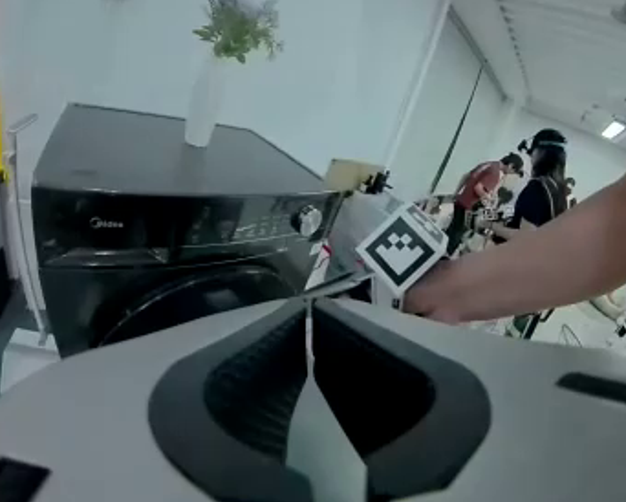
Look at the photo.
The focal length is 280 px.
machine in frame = yep
